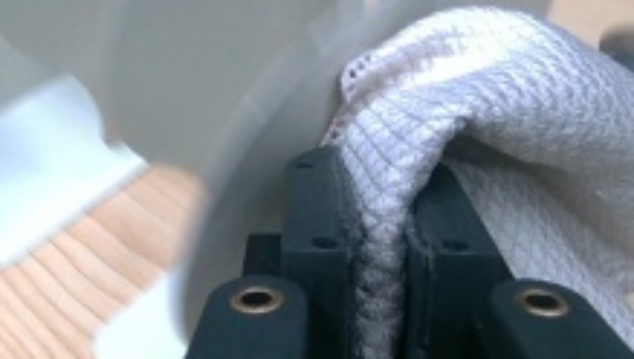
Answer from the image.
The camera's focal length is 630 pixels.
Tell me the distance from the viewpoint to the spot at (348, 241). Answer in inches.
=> That's 3.3 in.
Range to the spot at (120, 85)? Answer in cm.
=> Roughly 16.7 cm.
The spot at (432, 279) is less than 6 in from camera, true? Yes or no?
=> yes
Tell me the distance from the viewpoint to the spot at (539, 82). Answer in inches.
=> 3.9 in from the camera.
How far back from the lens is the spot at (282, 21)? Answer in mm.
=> Roughly 203 mm from the viewpoint.
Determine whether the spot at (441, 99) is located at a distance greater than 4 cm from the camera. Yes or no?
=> yes
